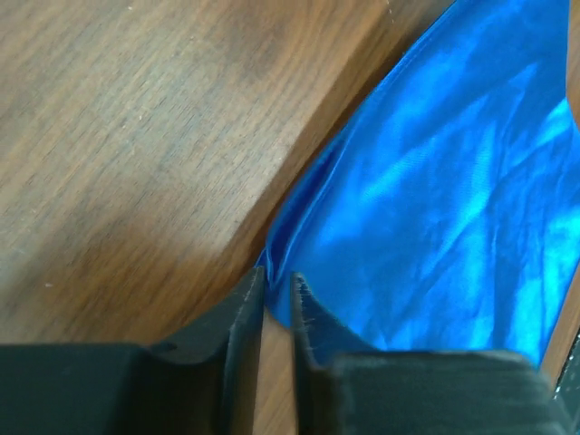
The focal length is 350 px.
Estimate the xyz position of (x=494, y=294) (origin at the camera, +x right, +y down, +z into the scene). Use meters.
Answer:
(0.140, 0.052, 0.247)

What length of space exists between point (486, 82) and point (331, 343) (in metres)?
0.226

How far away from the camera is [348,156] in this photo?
0.618 feet

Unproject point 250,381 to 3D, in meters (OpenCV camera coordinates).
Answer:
(-0.013, 0.047, 0.104)

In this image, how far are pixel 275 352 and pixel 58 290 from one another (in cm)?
10.2

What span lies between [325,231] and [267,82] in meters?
0.079

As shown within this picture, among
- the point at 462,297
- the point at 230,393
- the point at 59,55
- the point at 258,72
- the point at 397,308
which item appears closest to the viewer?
the point at 230,393

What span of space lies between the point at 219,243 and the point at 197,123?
0.055 metres

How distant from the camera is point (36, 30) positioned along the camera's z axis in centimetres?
12.9

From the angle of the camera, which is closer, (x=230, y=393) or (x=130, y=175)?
(x=230, y=393)

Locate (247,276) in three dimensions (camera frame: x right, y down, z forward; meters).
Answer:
(-0.018, 0.021, 0.134)

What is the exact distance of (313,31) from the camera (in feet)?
0.591

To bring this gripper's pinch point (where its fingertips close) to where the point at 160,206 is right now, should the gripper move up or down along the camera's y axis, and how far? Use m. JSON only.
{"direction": "up", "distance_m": 0.031}

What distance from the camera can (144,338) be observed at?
15.2cm

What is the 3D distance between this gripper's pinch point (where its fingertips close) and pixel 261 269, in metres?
0.008

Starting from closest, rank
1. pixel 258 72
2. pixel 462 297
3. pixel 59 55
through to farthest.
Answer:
pixel 59 55
pixel 258 72
pixel 462 297

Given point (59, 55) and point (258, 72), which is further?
point (258, 72)

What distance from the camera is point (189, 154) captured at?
156 mm

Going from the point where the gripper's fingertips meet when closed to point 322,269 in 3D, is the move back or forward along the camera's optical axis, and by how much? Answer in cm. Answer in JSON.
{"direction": "forward", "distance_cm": 3.8}

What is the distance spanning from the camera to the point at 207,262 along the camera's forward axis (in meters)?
0.163

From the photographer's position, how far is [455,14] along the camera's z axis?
21.7cm

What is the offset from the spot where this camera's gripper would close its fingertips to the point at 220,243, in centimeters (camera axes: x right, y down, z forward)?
(-2.7, -1.4, 1.7)

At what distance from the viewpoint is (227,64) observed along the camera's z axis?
0.161 metres

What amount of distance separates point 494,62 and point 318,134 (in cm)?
14.1

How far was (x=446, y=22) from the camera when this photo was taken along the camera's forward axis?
214 millimetres

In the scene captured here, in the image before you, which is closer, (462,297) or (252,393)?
(252,393)

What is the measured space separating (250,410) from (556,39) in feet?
1.049
